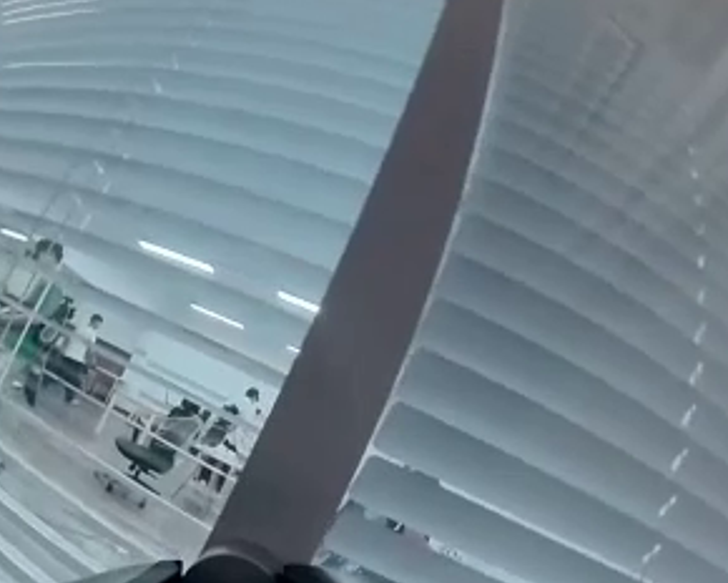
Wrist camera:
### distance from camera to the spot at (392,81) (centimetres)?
About 21.1 cm.

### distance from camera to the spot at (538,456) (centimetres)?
About 14.0 cm.

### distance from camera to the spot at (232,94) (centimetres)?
About 20.5 cm.

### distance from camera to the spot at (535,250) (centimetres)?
About 17.0 cm.

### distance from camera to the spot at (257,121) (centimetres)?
About 19.6 cm.

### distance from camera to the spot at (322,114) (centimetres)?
About 19.9 cm.

